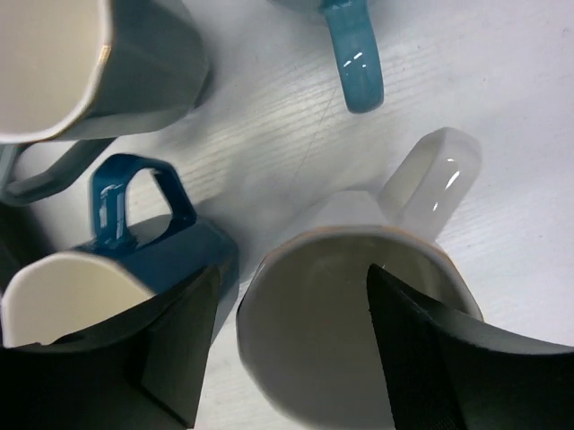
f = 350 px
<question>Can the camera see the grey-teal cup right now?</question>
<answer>Yes</answer>
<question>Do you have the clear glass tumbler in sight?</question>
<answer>No</answer>
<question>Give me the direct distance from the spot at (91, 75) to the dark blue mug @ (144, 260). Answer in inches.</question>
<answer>2.8 in</answer>
